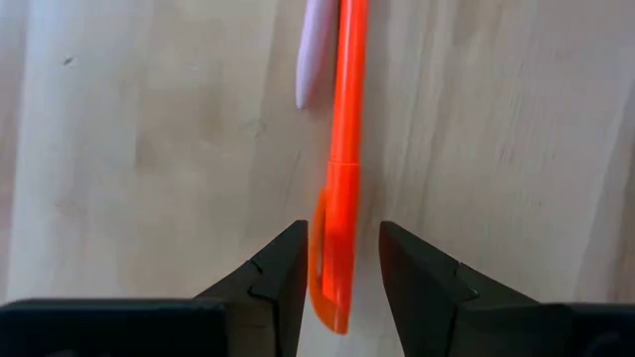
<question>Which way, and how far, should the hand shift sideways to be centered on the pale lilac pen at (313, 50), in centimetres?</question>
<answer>Estimate: 1.2 centimetres left.</answer>
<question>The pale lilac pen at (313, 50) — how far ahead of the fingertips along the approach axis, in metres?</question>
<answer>The pale lilac pen at (313, 50): 0.014 metres.</answer>
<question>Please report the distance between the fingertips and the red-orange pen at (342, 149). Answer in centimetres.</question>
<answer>3.1 centimetres.</answer>
